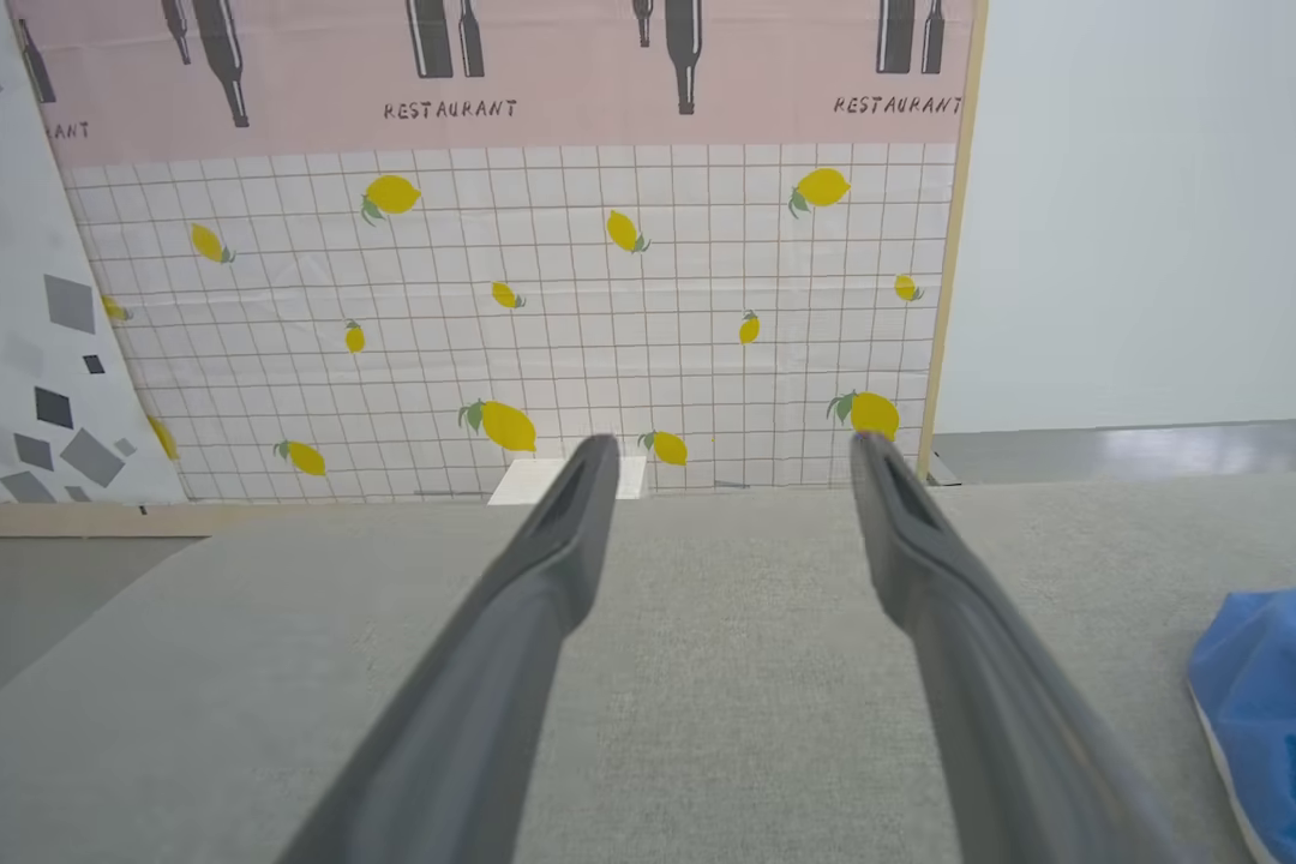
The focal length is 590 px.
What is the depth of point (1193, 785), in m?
0.221
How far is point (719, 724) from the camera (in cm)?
25.6
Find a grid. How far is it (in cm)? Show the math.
Location: (618, 358)
Opposite edges: (116, 334), (934, 309)
Size in the image = sqrt((934 - 116)^2 + (334 - 309)^2) = 818 px
Real size ≈ 126.0 cm
Distance = focal length * real size / size in the image = 590 * 126.0 / 818 = 90.9 cm
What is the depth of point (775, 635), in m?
0.303
